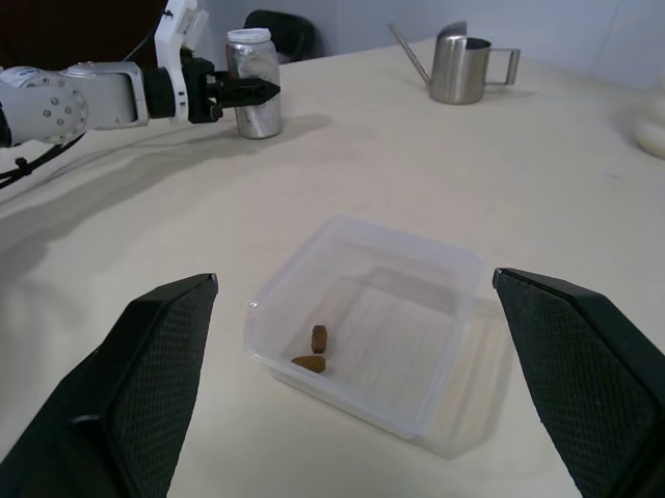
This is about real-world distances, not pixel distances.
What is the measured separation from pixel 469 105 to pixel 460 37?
3.40 inches

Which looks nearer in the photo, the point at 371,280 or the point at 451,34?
the point at 371,280

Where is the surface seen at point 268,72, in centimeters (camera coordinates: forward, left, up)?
(45.4, 6.4, 19.7)

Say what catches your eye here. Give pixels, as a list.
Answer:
- clear box (416, 311)

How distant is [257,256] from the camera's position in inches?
12.79

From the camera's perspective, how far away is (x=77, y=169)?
0.45 meters

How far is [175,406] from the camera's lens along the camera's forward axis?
74mm

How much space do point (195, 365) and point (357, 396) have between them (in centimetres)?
14.5

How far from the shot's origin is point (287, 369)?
222 millimetres

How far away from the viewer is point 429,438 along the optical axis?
208 millimetres

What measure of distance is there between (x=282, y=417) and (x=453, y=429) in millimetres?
91

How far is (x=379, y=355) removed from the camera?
0.823ft

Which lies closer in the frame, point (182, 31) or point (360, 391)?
point (360, 391)

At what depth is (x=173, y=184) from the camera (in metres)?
0.42

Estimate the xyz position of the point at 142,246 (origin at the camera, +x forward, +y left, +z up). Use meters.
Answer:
(0.342, 0.154, 0.001)

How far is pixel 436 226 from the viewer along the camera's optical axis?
13.52 inches

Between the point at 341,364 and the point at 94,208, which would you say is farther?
the point at 94,208

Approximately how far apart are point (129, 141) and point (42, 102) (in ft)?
0.57
